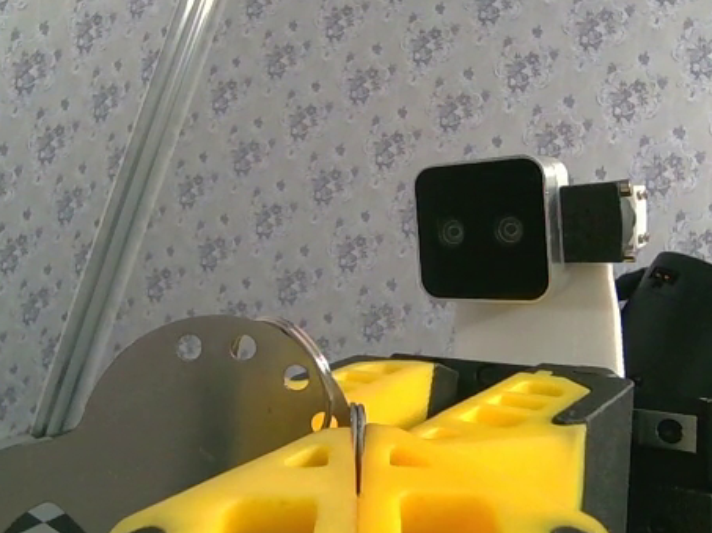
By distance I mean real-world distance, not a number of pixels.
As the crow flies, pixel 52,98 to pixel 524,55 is 52.3 cm.
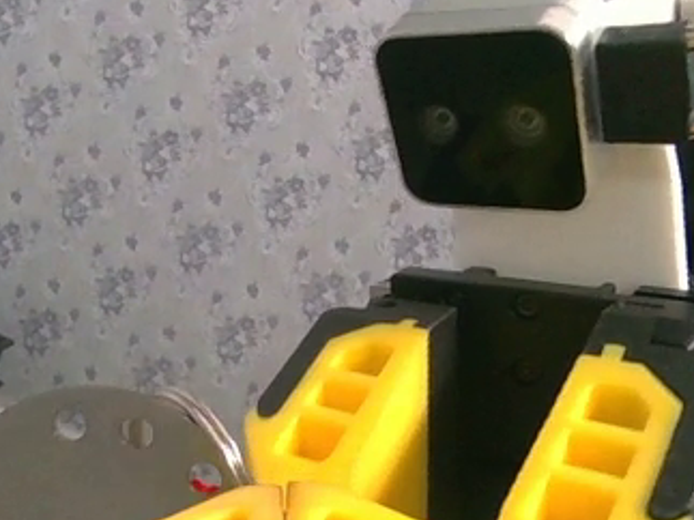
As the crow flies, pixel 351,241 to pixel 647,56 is 55.7 cm.
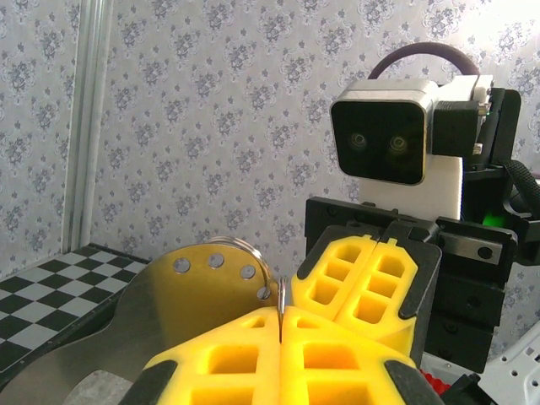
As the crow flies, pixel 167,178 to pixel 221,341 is 69.6 cm.
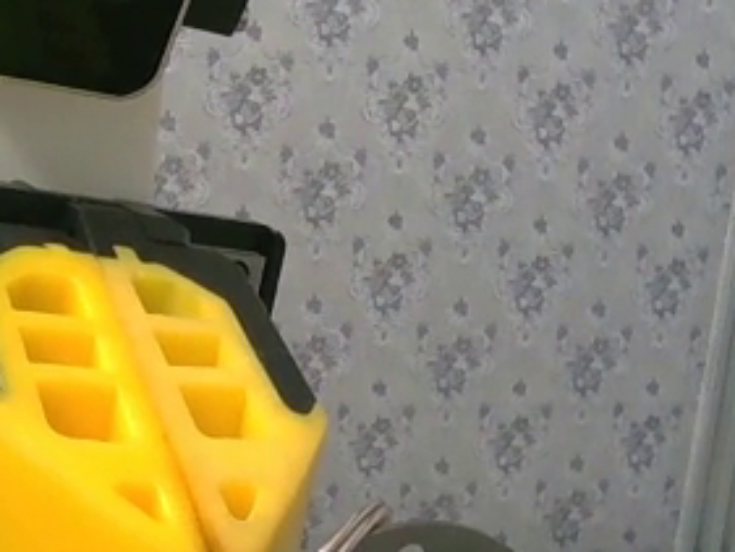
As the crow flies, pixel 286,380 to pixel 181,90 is 59.9 cm.
